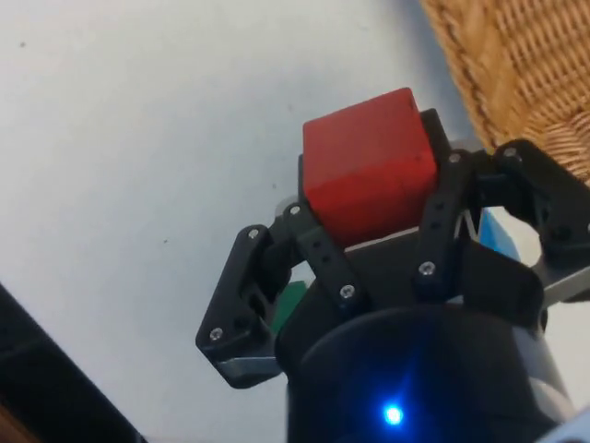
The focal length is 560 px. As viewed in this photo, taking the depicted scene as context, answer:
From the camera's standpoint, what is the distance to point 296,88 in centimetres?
39.4

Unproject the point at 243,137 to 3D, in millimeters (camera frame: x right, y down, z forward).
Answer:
(-40, -70, 421)

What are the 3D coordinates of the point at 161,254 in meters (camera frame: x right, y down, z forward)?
(-0.120, 0.020, 0.498)

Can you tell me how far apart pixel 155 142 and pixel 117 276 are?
0.500ft

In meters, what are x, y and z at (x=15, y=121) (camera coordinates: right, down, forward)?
(-0.212, -0.083, 0.427)

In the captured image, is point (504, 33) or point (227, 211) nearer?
point (504, 33)

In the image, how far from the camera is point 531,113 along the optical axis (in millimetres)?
378

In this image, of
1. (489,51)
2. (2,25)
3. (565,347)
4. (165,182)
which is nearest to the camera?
(489,51)

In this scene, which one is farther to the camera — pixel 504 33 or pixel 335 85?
pixel 335 85

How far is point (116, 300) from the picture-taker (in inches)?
21.20

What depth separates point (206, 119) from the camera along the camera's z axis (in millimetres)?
414

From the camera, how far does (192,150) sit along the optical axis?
0.431 metres

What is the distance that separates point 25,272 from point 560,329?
1.633 feet

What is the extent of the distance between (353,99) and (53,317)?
0.370 metres

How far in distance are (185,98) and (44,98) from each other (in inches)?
4.12

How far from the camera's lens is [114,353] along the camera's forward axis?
58.8 centimetres

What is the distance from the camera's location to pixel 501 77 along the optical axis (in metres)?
0.349

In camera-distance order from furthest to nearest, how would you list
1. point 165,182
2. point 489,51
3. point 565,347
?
point 565,347
point 165,182
point 489,51

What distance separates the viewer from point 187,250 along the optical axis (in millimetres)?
493

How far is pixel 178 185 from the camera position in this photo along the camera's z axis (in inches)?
17.78

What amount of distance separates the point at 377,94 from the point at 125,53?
17.6cm

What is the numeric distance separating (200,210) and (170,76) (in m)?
0.116

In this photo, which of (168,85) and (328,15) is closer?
(328,15)
